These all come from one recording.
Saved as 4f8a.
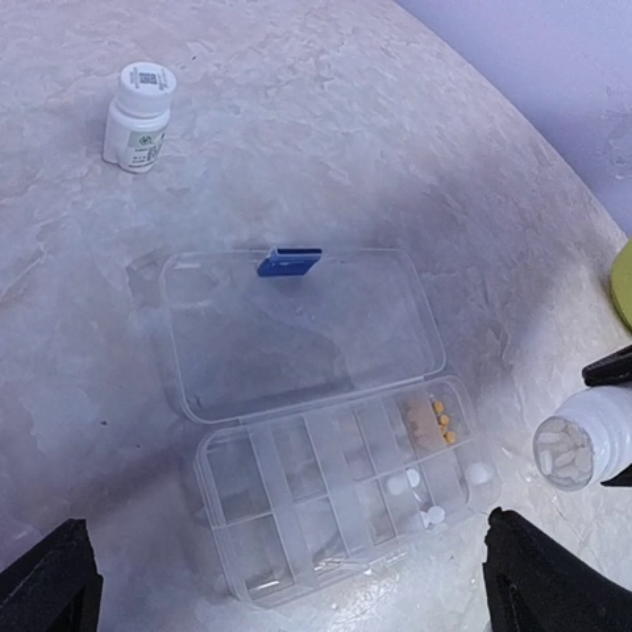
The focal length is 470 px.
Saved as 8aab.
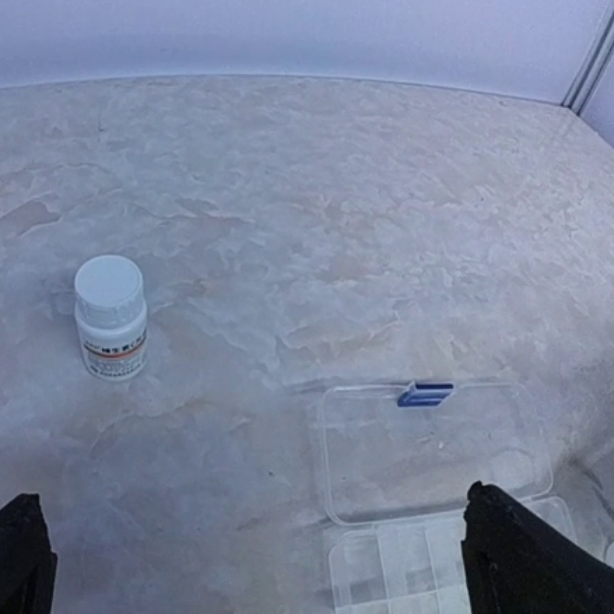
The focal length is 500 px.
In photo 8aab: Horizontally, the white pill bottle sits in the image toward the left.
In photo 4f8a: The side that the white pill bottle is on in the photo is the right.
